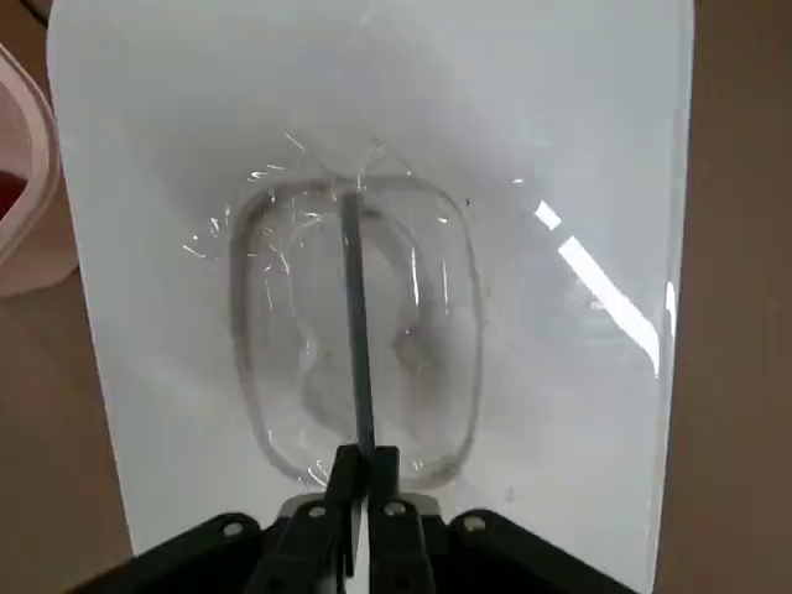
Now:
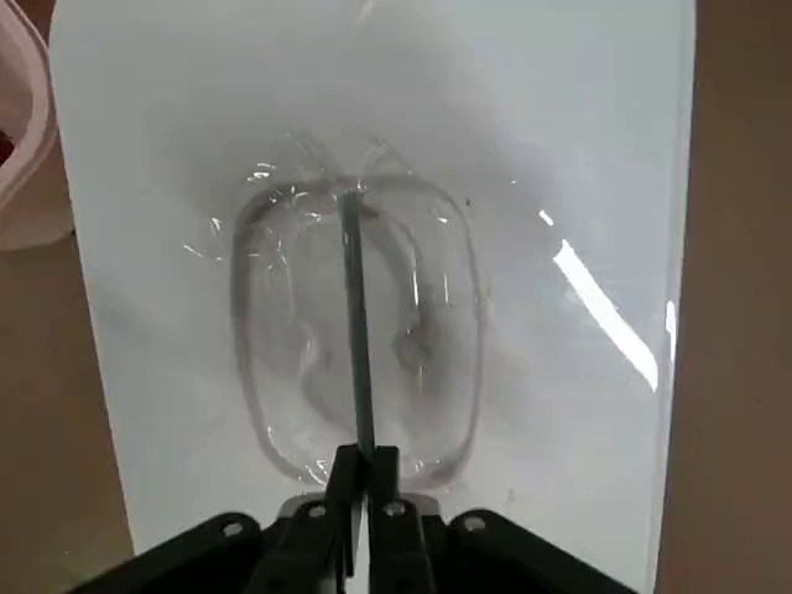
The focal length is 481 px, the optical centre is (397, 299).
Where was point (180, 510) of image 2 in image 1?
hidden
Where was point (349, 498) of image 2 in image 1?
on the gripper
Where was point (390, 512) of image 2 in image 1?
on the gripper
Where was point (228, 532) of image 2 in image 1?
on the gripper
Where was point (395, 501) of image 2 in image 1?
on the gripper
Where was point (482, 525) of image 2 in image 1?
on the gripper
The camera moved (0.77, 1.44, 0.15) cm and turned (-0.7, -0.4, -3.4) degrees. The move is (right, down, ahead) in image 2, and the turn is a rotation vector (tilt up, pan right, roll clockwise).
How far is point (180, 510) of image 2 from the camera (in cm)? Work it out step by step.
In image 1: hidden, so can't triangulate
Depth ≈ 21.7 cm
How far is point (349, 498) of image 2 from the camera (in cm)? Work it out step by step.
In image 1: it moves with the camera, so can't triangulate
Depth ≈ 11.8 cm
